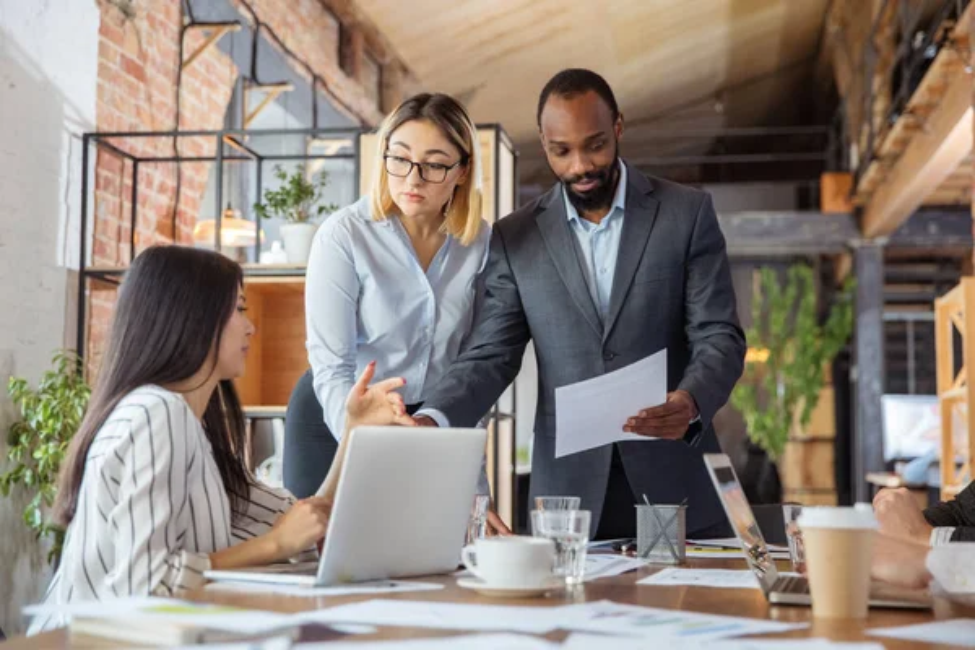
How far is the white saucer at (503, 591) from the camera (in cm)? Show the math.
Edge pixels: (457, 584), (562, 589)
True span ≈ 11.4 cm
Span in pixels = √((562 − 457)² + (589 − 584)²) = 105 px
Focal length ≈ 1200 px
Depth = focal length × true span ÷ span in pixels = 1200 × 11.4 ÷ 105 = 130.3 cm
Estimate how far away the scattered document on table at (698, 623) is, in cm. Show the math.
Edge pixels: (563, 613), (804, 627)
True span ≈ 22.6 cm
Span in pixels = √((804 − 563)² + (627 − 613)²) = 241 px
Depth = focal length × true span ÷ span in pixels = 1200 × 22.6 ÷ 241 = 112.5 cm
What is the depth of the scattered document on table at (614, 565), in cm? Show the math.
Edge pixels: (584, 564), (646, 564)
True span ≈ 8.4 cm
Span in pixels = 646 − 584 = 62 px
Depth = focal length × true span ÷ span in pixels = 1200 × 8.4 ÷ 62 = 162.6 cm
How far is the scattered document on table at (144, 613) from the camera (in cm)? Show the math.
Edge pixels: (28, 615), (291, 617)
True span ≈ 22.2 cm
Span in pixels = √((291 − 28)² + (617 − 615)²) = 263 px
Depth = focal length × true span ÷ span in pixels = 1200 × 22.2 ÷ 263 = 101.3 cm
